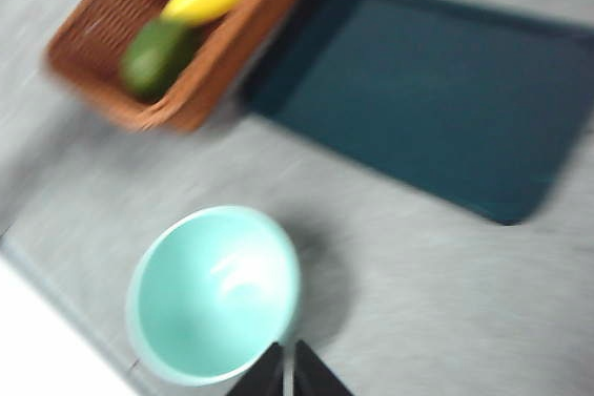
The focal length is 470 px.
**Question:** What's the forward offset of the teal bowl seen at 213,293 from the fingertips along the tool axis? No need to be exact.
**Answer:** around 23 centimeters

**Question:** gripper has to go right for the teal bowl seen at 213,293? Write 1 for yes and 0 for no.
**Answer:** 0

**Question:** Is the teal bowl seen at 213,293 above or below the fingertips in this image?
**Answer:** above

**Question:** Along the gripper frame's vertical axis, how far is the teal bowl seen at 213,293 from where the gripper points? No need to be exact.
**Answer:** down 10 centimeters

